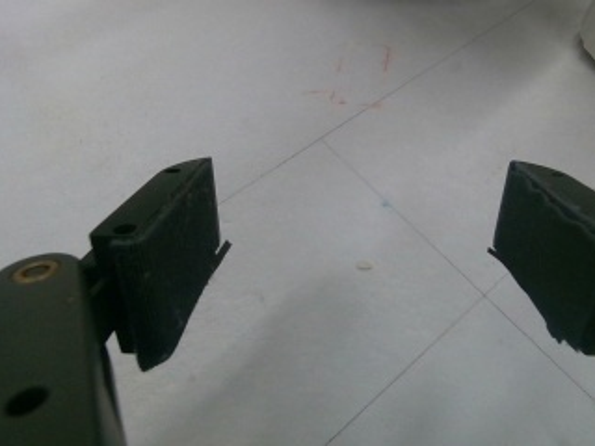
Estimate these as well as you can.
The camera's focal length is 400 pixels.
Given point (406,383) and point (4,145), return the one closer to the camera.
point (406,383)

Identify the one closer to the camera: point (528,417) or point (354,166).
point (528,417)

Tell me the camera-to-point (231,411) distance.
~4.9 inches

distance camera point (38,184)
~6.8 inches

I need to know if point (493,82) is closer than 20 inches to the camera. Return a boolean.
true

